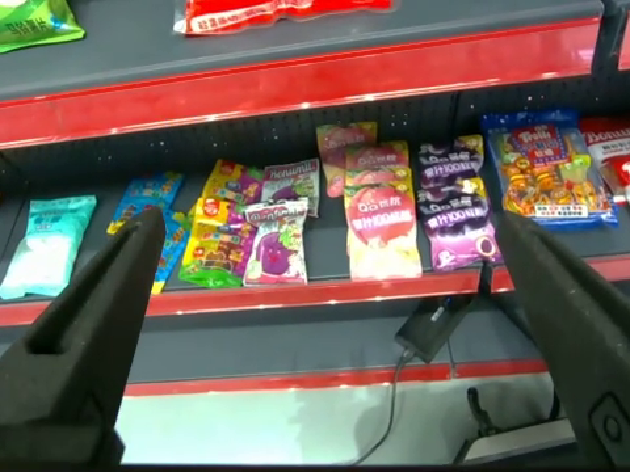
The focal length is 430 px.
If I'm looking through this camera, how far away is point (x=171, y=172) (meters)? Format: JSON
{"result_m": 0.816}
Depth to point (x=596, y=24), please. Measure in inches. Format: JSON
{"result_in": 12.8}
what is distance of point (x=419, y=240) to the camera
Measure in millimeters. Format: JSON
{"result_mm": 699}
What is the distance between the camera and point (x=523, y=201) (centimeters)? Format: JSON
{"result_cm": 68.5}
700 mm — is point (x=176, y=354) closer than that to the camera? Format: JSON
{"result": false}
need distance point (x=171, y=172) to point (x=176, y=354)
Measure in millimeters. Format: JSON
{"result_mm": 475}
